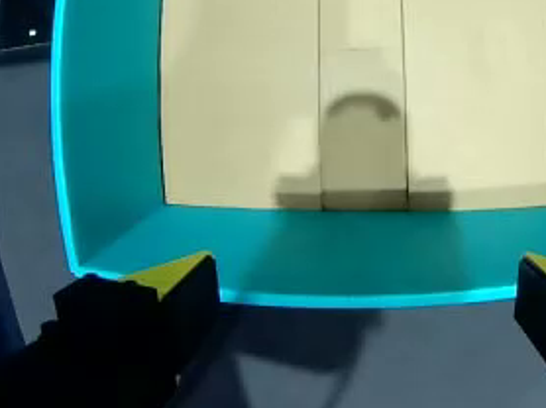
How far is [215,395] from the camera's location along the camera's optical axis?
0.428 meters

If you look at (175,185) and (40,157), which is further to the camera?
(40,157)

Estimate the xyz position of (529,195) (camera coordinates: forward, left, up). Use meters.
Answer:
(0.298, -0.209, 0.000)

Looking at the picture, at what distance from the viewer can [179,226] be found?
0.323 meters

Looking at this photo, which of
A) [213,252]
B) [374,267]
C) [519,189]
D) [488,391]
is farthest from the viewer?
[488,391]

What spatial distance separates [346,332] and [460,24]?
0.289m

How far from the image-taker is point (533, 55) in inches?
10.68

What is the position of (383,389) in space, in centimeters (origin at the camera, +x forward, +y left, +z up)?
(38.0, -9.7, -19.1)

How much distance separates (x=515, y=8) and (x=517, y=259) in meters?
0.206

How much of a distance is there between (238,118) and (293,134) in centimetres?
4.8

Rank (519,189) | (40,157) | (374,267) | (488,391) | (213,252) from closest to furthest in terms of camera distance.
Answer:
(374,267), (213,252), (519,189), (488,391), (40,157)

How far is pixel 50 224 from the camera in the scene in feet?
1.412

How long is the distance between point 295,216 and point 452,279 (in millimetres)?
147

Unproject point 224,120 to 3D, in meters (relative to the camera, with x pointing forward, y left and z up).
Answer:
(0.344, 0.041, 0.068)

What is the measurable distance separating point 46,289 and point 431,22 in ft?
1.682

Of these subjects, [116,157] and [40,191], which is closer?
[116,157]

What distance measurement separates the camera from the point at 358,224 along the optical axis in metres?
0.305

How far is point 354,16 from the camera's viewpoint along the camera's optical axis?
29.9 cm

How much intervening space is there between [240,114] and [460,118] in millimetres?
179

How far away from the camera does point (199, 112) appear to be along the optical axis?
1.143ft

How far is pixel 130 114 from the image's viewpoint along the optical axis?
1.038 ft

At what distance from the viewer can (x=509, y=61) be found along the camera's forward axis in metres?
0.278

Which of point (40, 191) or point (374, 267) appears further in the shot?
point (40, 191)
